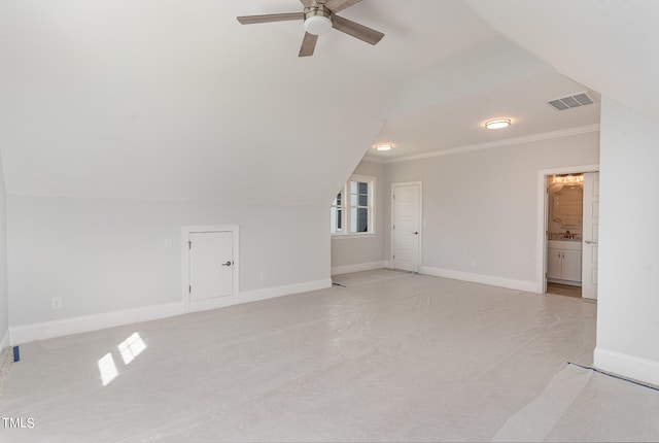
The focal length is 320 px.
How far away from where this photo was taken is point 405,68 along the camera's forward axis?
3777 mm

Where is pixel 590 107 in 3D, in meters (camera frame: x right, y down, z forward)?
(3.15, -1.37, 3.91)

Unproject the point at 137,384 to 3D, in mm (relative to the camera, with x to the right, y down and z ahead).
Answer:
(-1446, 1229, 2439)

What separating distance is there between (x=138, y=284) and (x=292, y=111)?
110 inches

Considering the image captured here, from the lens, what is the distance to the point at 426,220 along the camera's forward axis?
6.93m

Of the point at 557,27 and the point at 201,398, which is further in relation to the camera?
the point at 201,398

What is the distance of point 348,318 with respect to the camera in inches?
158

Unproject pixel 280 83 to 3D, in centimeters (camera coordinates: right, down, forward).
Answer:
(-52, -146, 344)

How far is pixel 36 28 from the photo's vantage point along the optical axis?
90.4 inches

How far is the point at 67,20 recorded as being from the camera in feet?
7.59

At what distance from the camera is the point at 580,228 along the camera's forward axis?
20.6 ft

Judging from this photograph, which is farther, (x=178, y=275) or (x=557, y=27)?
(x=178, y=275)

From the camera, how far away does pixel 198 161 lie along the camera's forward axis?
3875mm

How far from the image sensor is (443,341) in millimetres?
3283

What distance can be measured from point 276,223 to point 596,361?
13.6 ft

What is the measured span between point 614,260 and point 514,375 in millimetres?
1267

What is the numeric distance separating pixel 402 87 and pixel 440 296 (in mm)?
3150

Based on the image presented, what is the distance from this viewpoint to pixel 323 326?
3756mm

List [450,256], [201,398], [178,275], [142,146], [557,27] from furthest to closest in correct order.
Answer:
[450,256]
[178,275]
[142,146]
[201,398]
[557,27]

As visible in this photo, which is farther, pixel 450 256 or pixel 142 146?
pixel 450 256

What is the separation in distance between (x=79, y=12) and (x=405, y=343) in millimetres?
3807

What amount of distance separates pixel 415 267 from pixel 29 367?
6.29 m

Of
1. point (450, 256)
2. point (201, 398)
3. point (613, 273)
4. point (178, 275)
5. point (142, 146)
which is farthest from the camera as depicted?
point (450, 256)
